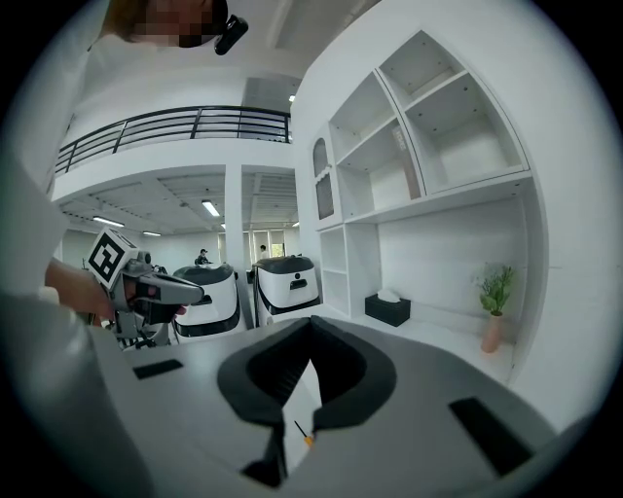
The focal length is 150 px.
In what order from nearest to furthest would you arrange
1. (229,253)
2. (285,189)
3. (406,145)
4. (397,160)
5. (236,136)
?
(406,145) → (397,160) → (229,253) → (236,136) → (285,189)

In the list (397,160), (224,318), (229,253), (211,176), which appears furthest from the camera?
(211,176)

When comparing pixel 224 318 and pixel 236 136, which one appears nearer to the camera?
pixel 224 318

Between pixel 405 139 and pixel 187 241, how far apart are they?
6424mm

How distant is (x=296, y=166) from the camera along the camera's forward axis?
1.91 metres

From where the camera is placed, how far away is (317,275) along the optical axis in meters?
1.57

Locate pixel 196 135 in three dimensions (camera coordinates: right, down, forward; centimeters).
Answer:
(-175.5, -170.8, 157.7)

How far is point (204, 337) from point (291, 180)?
2.77 meters

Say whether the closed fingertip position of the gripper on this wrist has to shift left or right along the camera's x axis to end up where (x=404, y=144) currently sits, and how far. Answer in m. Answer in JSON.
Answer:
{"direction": "right", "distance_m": 0.315}

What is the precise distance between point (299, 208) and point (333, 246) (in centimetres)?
111.3

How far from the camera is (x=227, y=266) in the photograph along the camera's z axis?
3.888 feet

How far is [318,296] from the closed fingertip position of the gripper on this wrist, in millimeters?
1366

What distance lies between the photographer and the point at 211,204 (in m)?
2.70

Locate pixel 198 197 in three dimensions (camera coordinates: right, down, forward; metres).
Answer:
(-2.476, -1.077, 2.683)

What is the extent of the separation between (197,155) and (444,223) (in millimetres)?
2520

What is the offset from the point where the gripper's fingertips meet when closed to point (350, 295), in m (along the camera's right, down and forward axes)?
(0.212, 0.194, 0.604)

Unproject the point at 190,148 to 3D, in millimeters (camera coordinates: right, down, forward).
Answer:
(-1607, -1318, 1407)

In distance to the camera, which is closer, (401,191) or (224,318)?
(401,191)

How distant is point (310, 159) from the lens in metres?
0.96

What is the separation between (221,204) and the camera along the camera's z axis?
3.33 meters

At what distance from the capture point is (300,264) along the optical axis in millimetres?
1298

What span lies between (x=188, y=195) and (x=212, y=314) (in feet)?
9.71

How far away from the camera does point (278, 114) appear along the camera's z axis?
2.05 meters

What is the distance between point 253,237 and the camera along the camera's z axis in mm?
4970

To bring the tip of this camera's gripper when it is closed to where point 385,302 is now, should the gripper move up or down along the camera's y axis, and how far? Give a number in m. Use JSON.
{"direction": "down", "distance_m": 0.220}

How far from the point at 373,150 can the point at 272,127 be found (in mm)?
2336

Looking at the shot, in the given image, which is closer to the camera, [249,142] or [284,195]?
[249,142]
